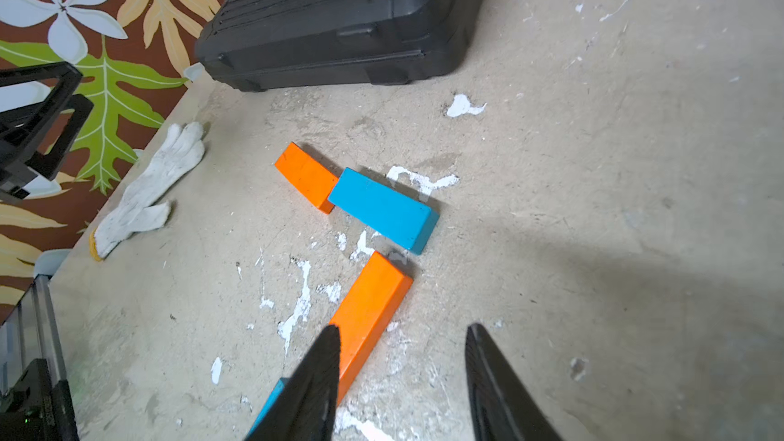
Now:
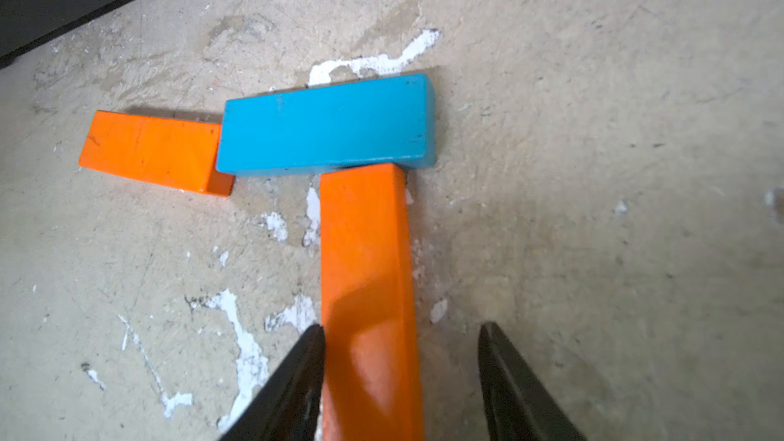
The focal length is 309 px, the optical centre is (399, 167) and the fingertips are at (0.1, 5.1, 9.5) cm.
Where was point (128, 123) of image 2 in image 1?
[301, 155]
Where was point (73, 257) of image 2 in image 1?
[252, 207]
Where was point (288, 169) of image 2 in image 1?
[356, 217]
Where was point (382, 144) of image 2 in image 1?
[396, 232]
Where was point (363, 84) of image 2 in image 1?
[402, 196]
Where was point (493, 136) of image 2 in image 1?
[457, 251]
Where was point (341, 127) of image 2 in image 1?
[385, 211]
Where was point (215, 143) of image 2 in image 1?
[331, 187]
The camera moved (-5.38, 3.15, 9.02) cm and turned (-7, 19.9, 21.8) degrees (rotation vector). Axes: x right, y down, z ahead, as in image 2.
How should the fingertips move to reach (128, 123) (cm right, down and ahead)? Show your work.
Same point in image 1: (301, 155)
Lens distortion: small
Without the rotation = (301, 155) rotated by (7, -19.9, -21.8) degrees = (159, 180)
Shift in y = 180 - 123 = 57 px
Pixels from centre = 180 - 167 = 13 px
Depth = (focal length · move down - pixels from centre · move ahead) / shift = (309 · 3.15 - 13 · 9.02) / 57 = (973.35 - 117.26) / 57 = 856.09 / 57 = 15.0 cm
Right of the camera = (x - centre x) · depth / focal length = (128 - 399) · 15.0 / 309 = -13.2 cm
Down from the camera = (y - centre y) · depth / focal length = (123 - 167) · 15.0 / 309 = -2.1 cm
From the fingertips = (right, down, depth) - fingertips = (-13.2, -2.1, 15.0) - (0.1, 5.1, 9.5) = (-13.3, -7.2, 5.5) cm
Between the fingers? no
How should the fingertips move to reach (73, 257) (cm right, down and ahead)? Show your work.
Same point in image 1: (252, 207)
Lens distortion: small
Without the rotation = (252, 207) rotated by (7, -19.9, -21.8) degrees = (123, 262)
Shift in x = 123 - 73 = 50 px
Pixels from centre = 123 - 399 = -276 px
Depth = (focal length · move right - pixels from centre · move ahead) / shift = (309 · (-5.38) - (-276) · 9.02) / 50 = (-1662.42 - (-2489.52)) / 50 = 827.1 / 50 = 16.5 cm
Right of the camera ≈ -17.5 cm
Down from the camera ≈ 4.6 cm
From the fingertips = (right, down, depth) - fingertips = (-17.5, 4.6, 16.5) - (0.1, 5.1, 9.5) = (-17.6, -0.5, 7.0) cm
Between the fingers? no
